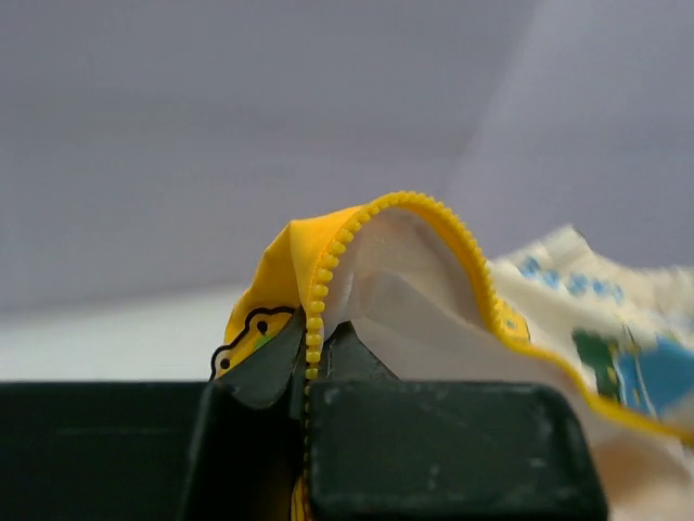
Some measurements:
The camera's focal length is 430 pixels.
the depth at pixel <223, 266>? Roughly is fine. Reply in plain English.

The camera is 799 mm from pixel <223, 266>.

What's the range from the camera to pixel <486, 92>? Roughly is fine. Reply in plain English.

The depth is 836 mm.

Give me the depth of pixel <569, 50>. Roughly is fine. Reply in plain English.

Close to 731 mm.

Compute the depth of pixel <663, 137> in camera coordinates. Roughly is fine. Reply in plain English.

Around 642 mm.

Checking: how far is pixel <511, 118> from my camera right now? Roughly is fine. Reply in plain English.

Roughly 830 mm.

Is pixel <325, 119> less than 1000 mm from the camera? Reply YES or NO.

YES

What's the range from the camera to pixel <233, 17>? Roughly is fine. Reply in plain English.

The camera is 534 mm from pixel <233, 17>.

